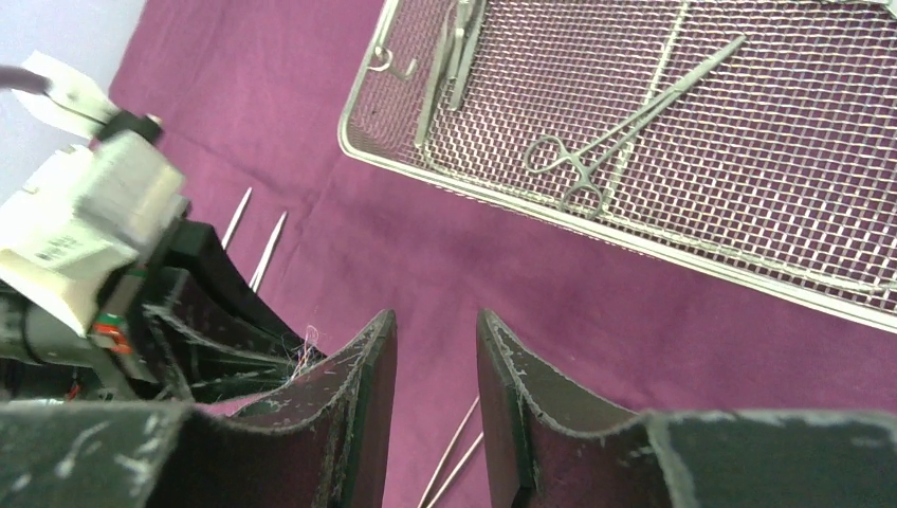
Question: If the gripper were to line up with the cloth at (x=664, y=336), would it shift left or right?
(A) left
(B) right
Answer: (B)

Question: What's the approach distance from the fingertips to the cloth at (x=664, y=336)?
(A) 1.3 centimeters
(B) 5.0 centimeters
(C) 2.5 centimeters
Answer: (B)

